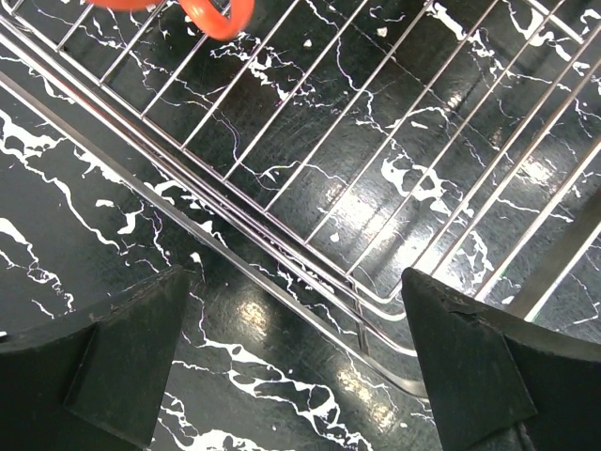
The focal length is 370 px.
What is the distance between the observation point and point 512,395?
7.6 centimetres

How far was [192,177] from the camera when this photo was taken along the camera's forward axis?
235 mm

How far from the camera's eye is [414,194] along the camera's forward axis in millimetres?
238

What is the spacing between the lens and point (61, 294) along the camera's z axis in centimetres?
23.4

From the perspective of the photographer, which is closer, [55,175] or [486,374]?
[486,374]

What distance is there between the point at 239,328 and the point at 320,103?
0.154 meters

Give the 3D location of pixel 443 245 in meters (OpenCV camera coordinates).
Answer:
(0.093, 0.011, 0.240)

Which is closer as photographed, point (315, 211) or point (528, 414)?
point (528, 414)

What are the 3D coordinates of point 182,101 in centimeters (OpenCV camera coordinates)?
(-7.6, -8.1, 23.3)

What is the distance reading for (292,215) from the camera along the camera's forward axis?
236 mm

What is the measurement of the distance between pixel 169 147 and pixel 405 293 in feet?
0.560

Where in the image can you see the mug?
(218, 16)

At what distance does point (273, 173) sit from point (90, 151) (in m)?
0.118

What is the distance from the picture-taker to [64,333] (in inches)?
3.07

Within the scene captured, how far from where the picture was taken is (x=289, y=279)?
0.237 m

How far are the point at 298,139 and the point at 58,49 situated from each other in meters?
0.163

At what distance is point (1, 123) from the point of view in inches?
9.09

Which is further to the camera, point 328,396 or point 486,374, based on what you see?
point 328,396
